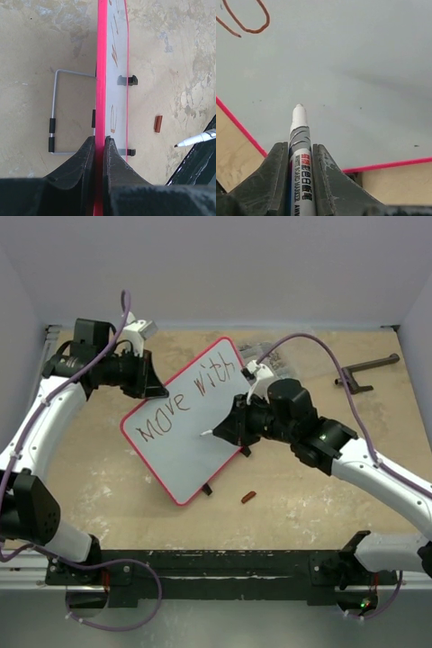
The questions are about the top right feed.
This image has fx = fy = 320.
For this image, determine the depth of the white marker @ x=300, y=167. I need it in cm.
10.9 cm

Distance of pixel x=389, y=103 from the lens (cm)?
26.7 cm

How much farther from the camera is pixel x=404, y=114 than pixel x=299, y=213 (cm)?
19.5 cm

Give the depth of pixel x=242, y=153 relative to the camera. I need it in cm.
44.6 cm

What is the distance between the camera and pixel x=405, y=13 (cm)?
21.2 cm

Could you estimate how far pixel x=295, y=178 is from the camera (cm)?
9.9 cm

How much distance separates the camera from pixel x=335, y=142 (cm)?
31.0 cm

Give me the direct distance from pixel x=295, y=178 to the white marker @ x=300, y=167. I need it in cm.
1.0 cm

